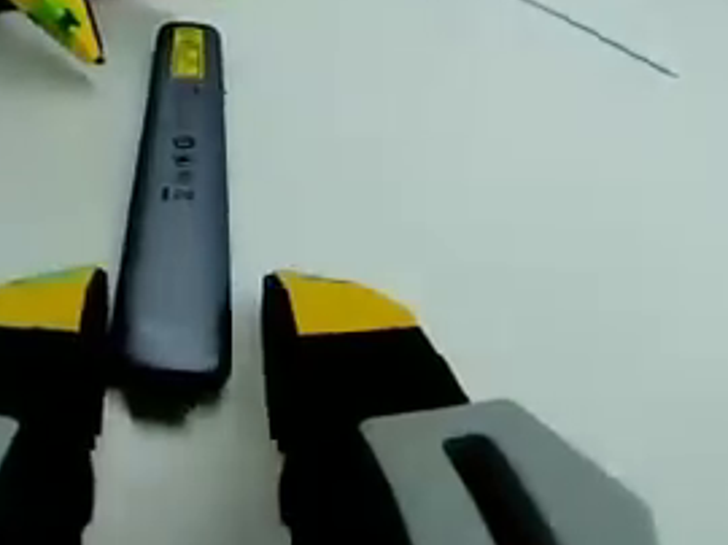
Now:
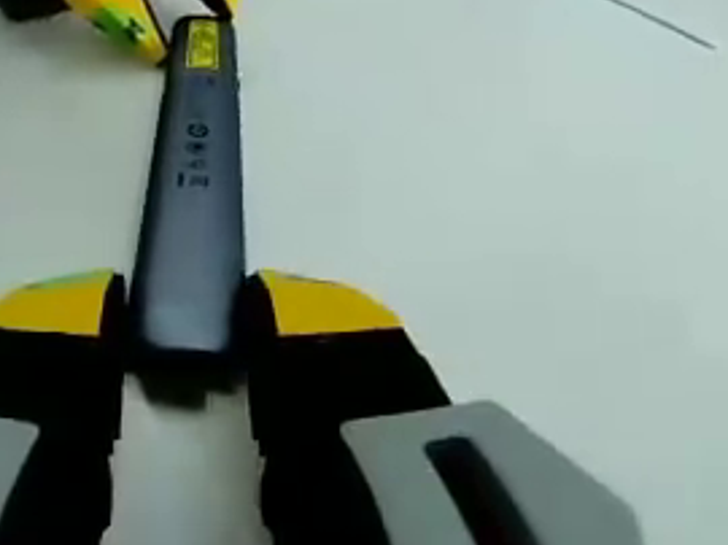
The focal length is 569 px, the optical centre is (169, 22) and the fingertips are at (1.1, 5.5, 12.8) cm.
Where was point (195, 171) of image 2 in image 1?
[180, 184]
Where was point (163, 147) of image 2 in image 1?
[147, 158]
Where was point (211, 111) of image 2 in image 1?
[197, 123]
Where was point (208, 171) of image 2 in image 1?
[194, 184]
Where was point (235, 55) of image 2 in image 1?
[221, 64]
